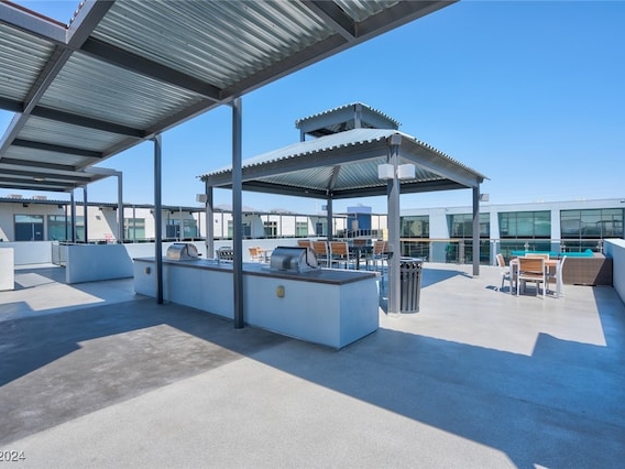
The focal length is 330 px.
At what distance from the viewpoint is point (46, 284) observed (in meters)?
8.93

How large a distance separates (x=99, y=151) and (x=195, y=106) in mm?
4373

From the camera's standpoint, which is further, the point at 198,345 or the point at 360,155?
the point at 360,155

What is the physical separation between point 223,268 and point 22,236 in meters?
16.9

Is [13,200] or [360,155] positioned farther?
[13,200]

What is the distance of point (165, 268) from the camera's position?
21.7 ft

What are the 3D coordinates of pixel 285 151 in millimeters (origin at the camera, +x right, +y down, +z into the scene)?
(-697, -2134, 8381)

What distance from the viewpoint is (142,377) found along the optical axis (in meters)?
3.10

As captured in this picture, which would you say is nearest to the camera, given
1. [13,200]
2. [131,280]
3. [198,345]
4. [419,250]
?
[198,345]

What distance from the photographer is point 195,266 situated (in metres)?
5.90

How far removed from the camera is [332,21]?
275cm

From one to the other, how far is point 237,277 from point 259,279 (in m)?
0.33

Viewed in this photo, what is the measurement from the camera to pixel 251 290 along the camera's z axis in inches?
189

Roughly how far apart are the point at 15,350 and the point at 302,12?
4.88 meters

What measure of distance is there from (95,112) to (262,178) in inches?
173

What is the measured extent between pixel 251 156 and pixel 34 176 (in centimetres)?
734

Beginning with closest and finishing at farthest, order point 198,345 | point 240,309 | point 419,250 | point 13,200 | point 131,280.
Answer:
point 198,345, point 240,309, point 131,280, point 419,250, point 13,200

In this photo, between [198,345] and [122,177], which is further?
[122,177]

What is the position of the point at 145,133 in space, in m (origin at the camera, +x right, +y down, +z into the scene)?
(-3.17, -1.91, 6.20)

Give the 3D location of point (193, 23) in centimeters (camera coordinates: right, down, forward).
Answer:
(-114, -201, 312)

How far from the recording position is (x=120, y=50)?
3.56 m

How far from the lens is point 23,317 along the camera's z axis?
546 cm

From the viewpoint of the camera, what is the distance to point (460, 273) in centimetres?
1014
